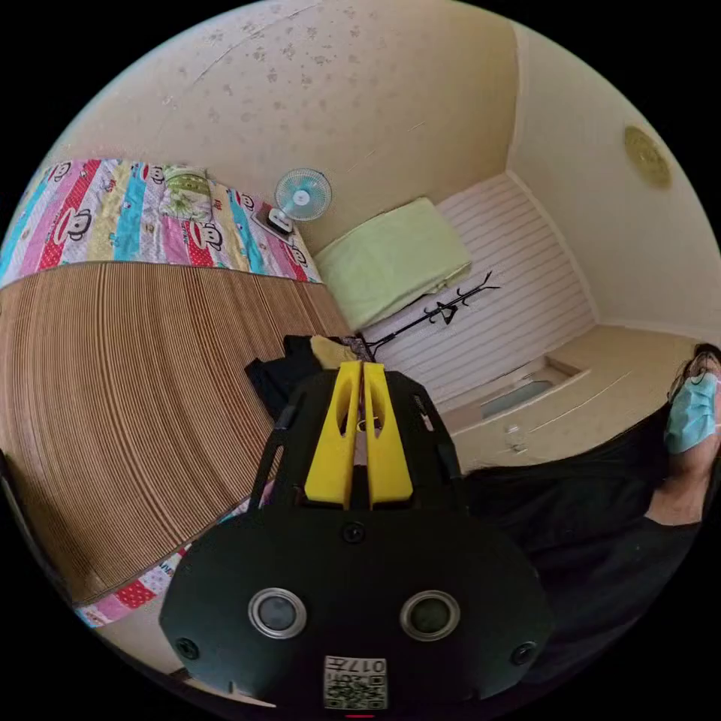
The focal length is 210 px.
Order the spot at 206,232 and the spot at 456,212 by distance to the camera: which is closest? -> The spot at 206,232.
what's the gap in depth from the spot at 333,313 to the spot at 404,285 -> 0.84 m.
Which is closer to where the photo was taken from, the spot at 523,294 or the spot at 230,481? -> The spot at 230,481.
What distance is the spot at 473,308 from the camera at? -> 2.41 m.
The spot at 404,285 and the spot at 456,212: distance? -> 1.28 m.
